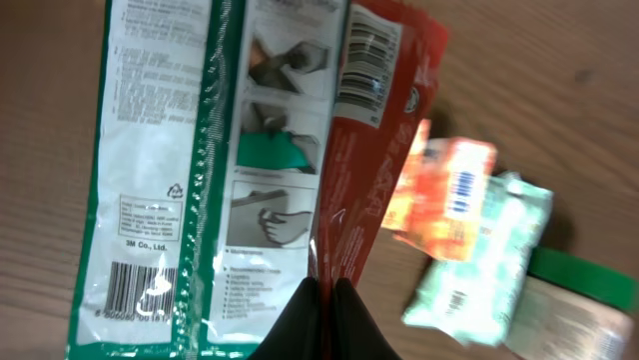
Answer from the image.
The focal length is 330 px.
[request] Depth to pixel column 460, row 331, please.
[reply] 0.246 m
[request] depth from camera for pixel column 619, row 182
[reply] 0.302 m
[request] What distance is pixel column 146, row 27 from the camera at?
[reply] 0.179 m
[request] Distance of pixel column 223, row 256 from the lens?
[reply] 0.190 m
